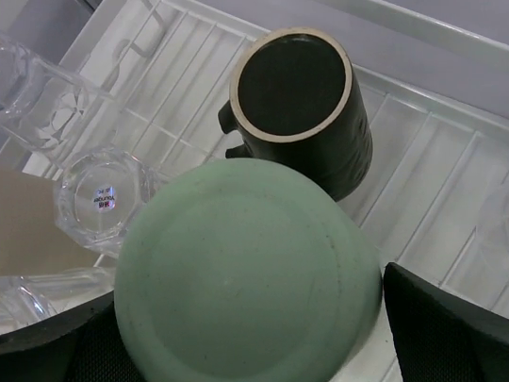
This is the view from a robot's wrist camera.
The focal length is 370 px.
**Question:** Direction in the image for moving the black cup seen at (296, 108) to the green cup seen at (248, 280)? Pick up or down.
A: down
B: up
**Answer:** A

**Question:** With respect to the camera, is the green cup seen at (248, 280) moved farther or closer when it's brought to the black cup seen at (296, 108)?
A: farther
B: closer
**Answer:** A

